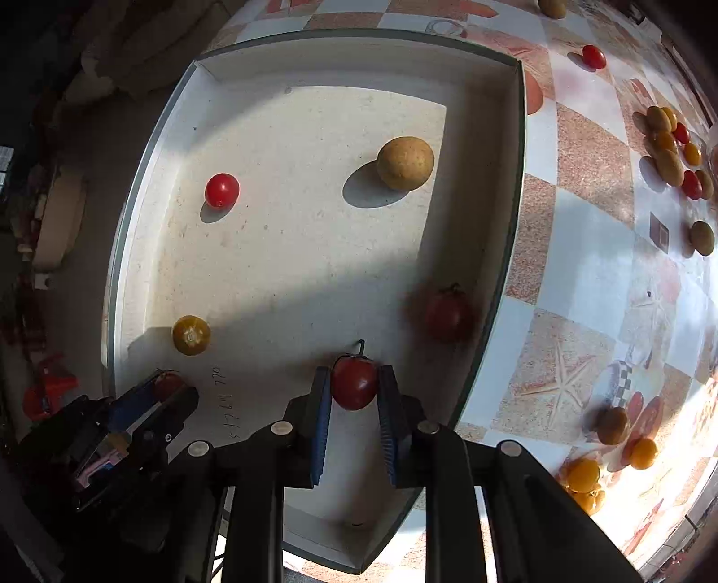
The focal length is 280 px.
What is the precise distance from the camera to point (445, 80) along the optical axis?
110mm

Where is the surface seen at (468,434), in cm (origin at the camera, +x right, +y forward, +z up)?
(6.0, 12.3, -6.6)

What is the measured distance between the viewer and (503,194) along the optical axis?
0.097m

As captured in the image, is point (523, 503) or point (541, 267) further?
point (541, 267)

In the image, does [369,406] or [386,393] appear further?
[369,406]

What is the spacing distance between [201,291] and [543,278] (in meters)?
0.188

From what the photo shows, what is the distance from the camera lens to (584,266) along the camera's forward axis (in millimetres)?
104

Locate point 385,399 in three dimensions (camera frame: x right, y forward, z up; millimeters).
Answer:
(11, 91, -32)

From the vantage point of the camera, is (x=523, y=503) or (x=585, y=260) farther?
(x=585, y=260)

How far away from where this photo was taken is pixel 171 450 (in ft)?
0.538

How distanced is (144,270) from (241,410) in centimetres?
12.1

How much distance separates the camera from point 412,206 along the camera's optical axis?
0.121 meters

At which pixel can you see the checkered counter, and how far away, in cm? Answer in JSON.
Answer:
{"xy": [584, 278], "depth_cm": 10.5}

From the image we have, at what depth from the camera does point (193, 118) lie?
144mm

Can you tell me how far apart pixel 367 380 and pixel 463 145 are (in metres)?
0.122

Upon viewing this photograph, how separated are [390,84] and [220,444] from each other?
24.8 centimetres

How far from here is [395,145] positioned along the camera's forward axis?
0.099 meters

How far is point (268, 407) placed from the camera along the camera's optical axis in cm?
14.2
